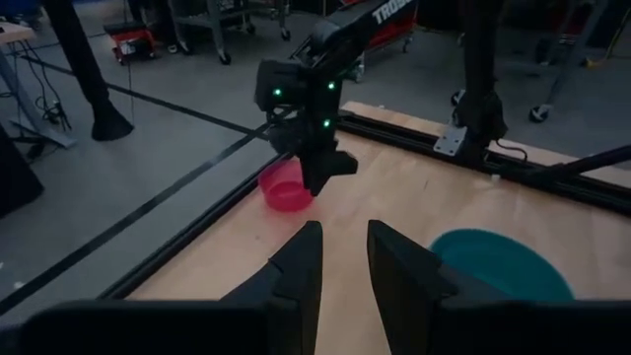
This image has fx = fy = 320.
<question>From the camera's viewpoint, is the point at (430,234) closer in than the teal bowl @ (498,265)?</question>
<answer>No.</answer>
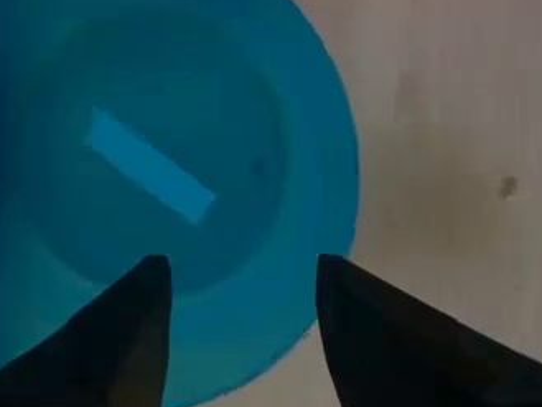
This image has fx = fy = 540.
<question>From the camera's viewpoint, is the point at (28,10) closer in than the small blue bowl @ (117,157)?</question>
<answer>Yes.</answer>
